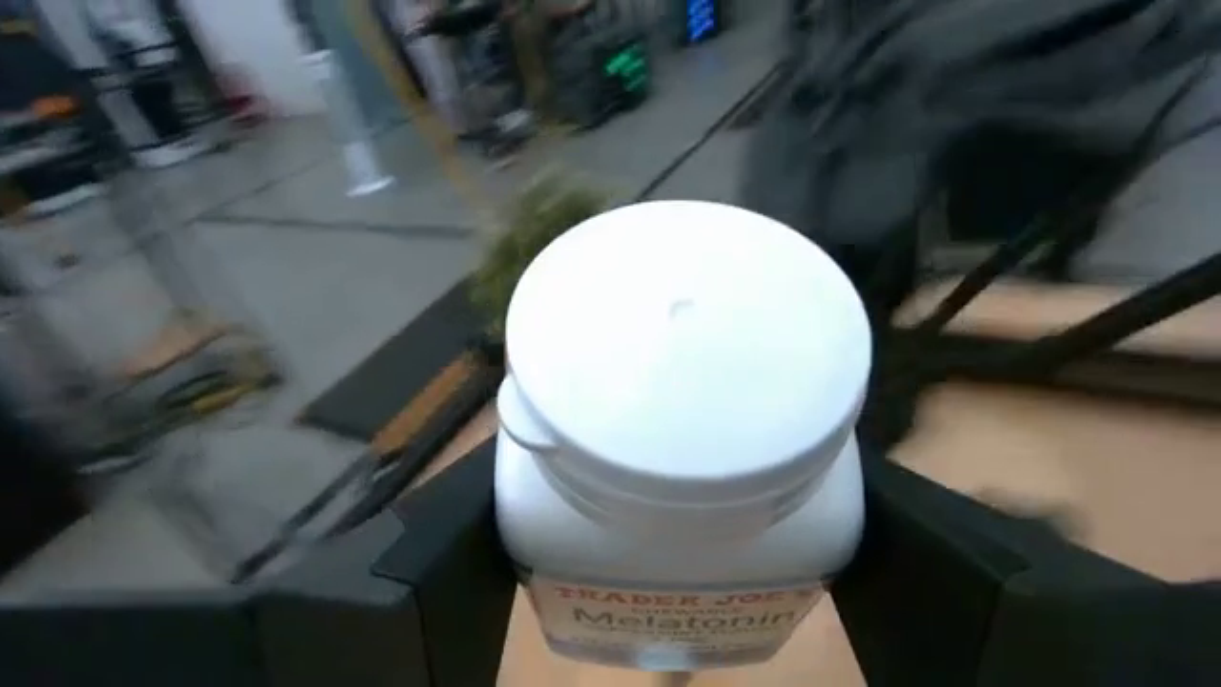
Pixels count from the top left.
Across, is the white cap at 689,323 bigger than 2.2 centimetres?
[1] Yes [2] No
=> 1
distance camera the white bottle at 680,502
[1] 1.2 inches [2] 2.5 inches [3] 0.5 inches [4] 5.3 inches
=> 2
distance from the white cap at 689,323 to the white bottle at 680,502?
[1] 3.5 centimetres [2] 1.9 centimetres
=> 2
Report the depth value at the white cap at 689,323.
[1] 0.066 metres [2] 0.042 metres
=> 1
